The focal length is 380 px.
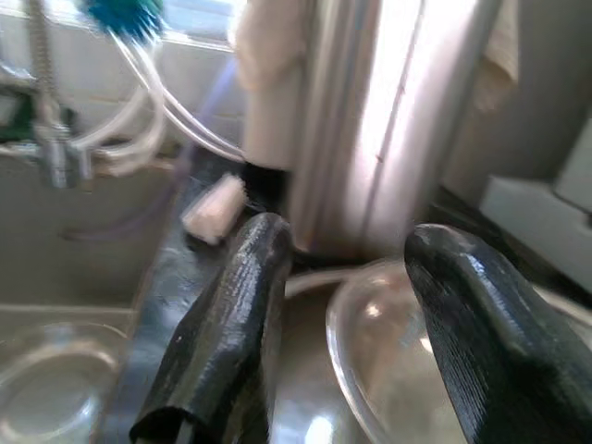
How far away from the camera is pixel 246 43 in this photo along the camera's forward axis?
0.311 meters

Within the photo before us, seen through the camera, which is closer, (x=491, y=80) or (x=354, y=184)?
(x=354, y=184)

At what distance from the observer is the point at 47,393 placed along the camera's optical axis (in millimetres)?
391

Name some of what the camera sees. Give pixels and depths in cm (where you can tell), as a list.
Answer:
- clear glass bowl (399, 379)
- tall steel cylinder (388, 119): 23.7 cm

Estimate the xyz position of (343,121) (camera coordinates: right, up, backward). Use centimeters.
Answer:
(3.1, 6.2, -24.2)

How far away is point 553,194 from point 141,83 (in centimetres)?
45.8

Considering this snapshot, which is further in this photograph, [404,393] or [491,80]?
[491,80]

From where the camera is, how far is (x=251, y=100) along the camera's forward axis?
0.342 metres

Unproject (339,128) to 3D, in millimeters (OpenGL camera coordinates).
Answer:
(28, 58, -245)

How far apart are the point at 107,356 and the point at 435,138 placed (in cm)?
41.4

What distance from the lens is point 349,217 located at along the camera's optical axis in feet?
0.878

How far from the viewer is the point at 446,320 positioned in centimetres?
7.5

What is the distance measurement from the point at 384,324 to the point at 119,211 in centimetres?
36.7

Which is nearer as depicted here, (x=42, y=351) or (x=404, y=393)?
(x=404, y=393)

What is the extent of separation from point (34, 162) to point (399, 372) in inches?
12.41

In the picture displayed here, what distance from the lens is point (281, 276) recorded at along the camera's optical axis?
78mm

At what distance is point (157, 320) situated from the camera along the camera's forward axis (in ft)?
0.684

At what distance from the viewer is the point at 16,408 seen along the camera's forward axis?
37.5 centimetres
